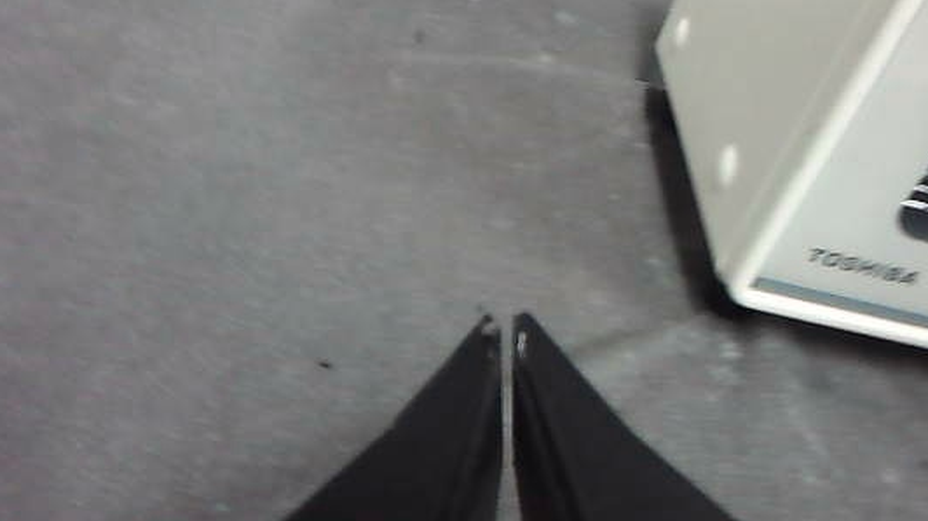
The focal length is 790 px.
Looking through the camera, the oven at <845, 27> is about 0.246 m away.
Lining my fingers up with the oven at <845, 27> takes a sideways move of 0.103 m right.
